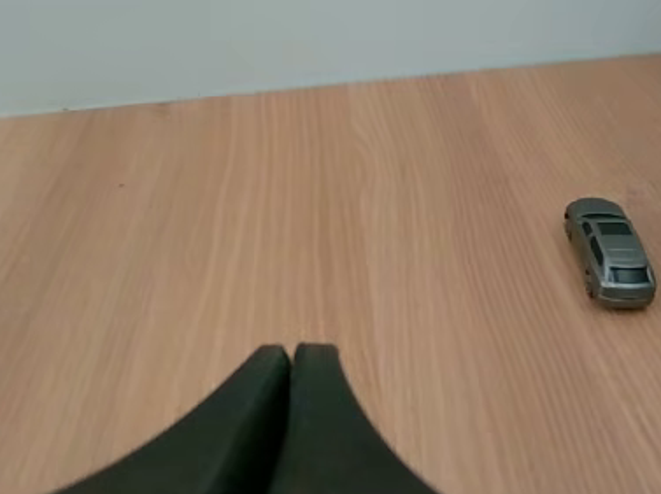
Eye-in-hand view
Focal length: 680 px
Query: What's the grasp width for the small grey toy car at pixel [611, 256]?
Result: Close to 27 millimeters.
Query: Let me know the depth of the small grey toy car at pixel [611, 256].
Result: It's roughly 291 millimeters from the lens.
